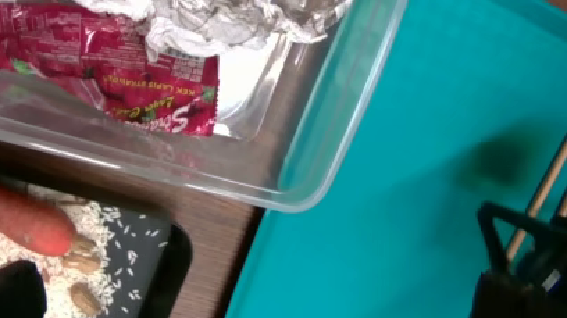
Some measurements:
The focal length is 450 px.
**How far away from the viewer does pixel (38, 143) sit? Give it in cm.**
Approx. 19 cm

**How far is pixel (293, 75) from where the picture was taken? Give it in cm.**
Approx. 32 cm

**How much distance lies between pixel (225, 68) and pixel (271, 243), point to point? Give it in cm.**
Approx. 14 cm

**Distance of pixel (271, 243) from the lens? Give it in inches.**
Approx. 14 in

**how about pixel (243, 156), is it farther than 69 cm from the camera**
No

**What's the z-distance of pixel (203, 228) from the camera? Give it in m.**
Approx. 0.33 m

